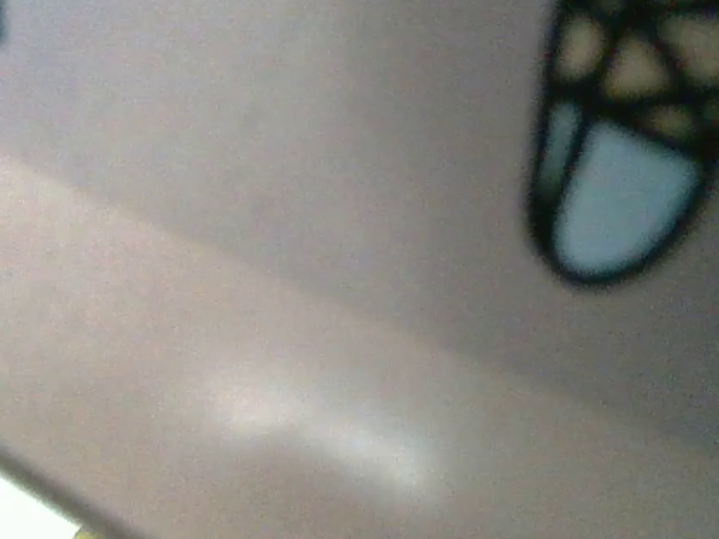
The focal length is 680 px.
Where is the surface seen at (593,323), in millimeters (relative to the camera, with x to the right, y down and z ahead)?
(36, 8, 105)

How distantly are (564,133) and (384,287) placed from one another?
39 mm

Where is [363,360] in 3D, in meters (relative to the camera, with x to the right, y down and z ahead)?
(0.001, 0.016, 0.121)

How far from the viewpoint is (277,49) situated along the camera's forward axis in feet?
0.360

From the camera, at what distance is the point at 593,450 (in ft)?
0.363

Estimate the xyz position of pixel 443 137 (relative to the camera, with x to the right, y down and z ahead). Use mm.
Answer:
(13, -20, 104)

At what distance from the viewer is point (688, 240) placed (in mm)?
97

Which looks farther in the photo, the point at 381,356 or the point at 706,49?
the point at 381,356

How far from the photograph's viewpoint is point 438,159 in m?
0.105

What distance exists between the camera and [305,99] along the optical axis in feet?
0.363

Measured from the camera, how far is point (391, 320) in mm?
117

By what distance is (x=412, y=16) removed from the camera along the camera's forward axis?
0.100 m

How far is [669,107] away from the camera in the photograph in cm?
9.1

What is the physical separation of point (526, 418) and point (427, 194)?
0.040m

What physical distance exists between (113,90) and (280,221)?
1.65 inches

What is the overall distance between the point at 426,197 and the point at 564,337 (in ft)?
0.100

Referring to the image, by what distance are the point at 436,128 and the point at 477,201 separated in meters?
0.013

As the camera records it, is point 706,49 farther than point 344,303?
No

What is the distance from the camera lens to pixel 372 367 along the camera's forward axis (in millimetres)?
121

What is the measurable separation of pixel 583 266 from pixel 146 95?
0.082 m
